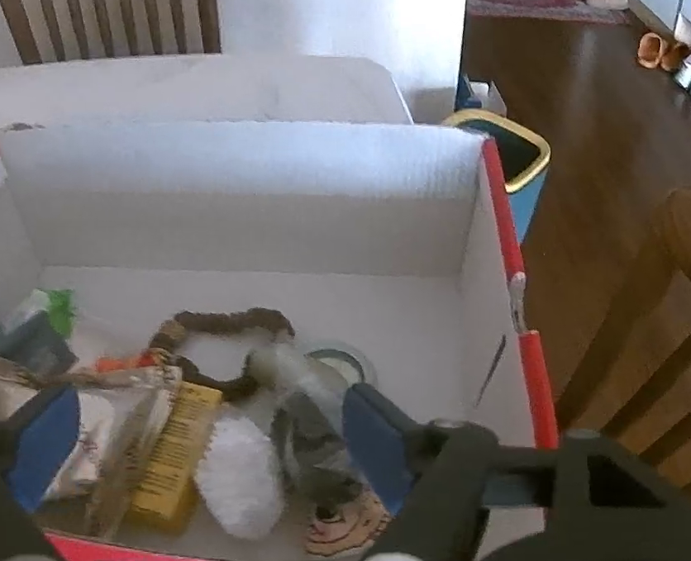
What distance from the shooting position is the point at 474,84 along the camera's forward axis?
60.06 inches

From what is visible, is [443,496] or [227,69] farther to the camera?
[227,69]

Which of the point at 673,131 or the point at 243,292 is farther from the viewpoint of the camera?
the point at 673,131

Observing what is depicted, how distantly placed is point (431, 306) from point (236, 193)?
13.4 centimetres

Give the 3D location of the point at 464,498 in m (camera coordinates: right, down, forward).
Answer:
(0.017, 0.029, 0.078)

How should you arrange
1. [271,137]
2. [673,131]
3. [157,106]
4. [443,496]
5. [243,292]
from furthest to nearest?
[673,131]
[157,106]
[243,292]
[271,137]
[443,496]

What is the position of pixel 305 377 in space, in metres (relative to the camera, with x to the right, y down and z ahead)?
(-0.018, 0.044, 0.283)

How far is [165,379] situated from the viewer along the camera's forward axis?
0.290 m

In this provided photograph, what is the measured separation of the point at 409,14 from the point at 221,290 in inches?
43.08

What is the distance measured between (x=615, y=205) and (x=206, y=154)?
5.048 ft

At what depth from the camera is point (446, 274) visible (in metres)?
0.385

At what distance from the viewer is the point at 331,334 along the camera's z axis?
14.14 inches

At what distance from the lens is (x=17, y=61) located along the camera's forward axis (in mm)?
1228

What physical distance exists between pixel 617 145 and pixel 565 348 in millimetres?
838

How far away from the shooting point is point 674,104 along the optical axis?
1972mm

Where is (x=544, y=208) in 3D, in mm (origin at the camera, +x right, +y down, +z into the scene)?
(536, -183, 1584)

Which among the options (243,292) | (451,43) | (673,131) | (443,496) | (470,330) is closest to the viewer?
(443,496)

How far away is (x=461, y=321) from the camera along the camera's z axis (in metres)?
0.365

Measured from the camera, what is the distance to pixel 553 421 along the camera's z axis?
0.209 m

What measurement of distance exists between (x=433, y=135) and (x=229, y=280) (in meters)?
0.158

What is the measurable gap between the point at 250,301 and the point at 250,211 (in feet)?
0.186

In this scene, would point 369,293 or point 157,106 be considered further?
point 157,106

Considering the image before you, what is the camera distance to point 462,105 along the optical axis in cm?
149.1
